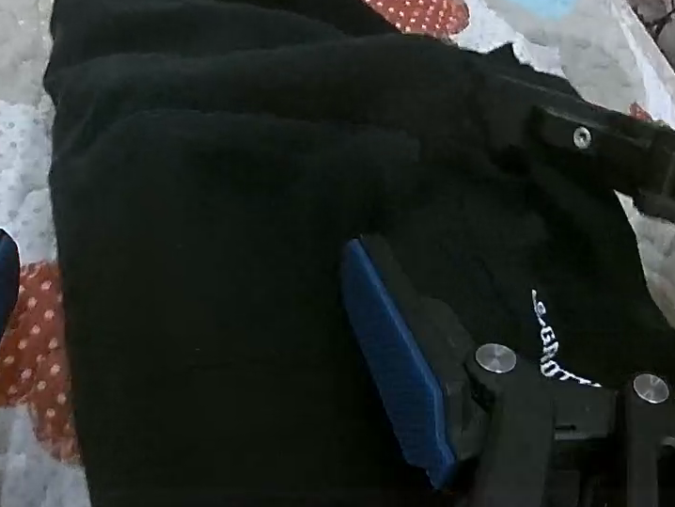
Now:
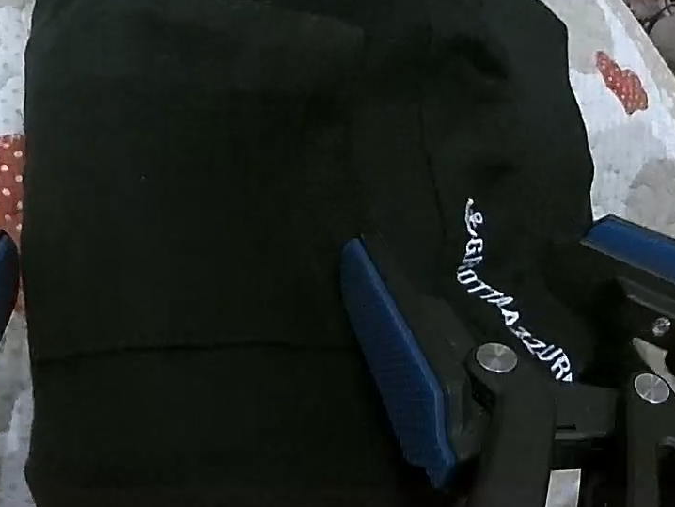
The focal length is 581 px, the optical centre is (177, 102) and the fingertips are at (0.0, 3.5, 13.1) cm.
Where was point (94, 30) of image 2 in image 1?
[122, 155]
